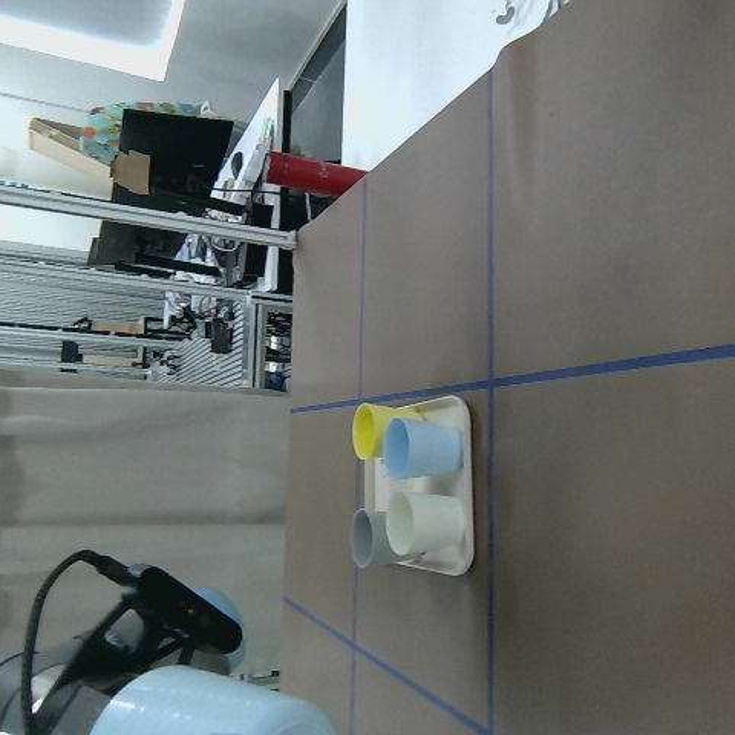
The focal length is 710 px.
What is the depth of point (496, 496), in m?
0.808
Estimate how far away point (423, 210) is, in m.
1.032
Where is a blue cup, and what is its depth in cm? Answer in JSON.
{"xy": [418, 447], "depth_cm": 83.9}
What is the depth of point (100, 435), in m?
1.894
